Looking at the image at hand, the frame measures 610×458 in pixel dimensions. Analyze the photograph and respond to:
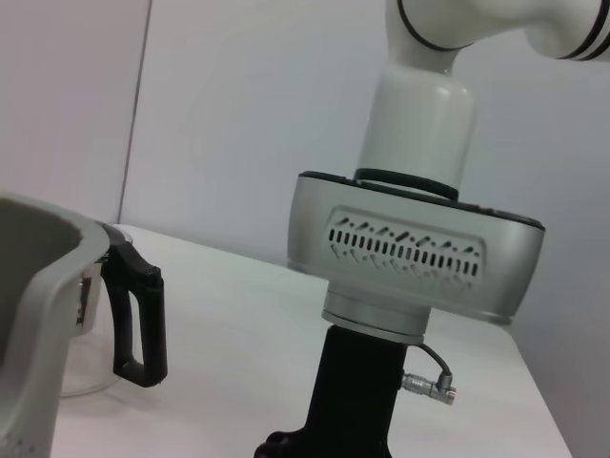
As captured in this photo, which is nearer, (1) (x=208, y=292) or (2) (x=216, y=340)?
(2) (x=216, y=340)

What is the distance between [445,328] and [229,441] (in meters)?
0.402

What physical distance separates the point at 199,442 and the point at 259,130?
0.479 m

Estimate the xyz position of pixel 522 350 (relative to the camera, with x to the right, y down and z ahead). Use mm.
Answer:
(320, 168, 836)

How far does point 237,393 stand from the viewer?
0.495 metres

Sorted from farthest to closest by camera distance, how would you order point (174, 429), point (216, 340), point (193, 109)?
point (193, 109) > point (216, 340) > point (174, 429)

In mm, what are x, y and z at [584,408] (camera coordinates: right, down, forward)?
(414, 255, 848)

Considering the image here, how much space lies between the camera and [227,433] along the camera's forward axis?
0.440m

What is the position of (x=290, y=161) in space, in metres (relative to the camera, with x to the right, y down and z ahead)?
(-0.012, -0.100, 0.810)

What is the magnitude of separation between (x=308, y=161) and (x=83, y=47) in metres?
0.316

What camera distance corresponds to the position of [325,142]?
0.798 meters

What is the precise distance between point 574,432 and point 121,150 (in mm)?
766

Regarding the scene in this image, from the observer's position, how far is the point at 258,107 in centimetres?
79.3

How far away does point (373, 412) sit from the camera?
1.033ft

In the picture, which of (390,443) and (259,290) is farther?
(259,290)

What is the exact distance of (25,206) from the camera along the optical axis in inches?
9.54

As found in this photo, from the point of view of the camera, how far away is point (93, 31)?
0.662 metres

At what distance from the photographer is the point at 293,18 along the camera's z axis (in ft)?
2.492

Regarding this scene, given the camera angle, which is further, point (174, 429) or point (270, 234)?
point (270, 234)

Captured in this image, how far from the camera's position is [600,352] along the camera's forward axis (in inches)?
32.49

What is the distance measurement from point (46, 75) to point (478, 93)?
1.698ft

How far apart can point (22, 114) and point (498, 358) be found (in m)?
0.588

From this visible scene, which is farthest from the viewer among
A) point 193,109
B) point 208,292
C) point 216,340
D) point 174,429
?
point 193,109
